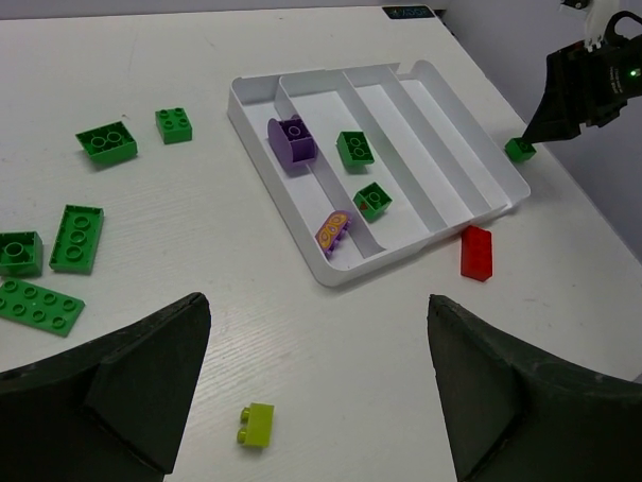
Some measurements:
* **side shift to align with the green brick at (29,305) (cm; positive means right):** -25
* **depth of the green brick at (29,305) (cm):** 34
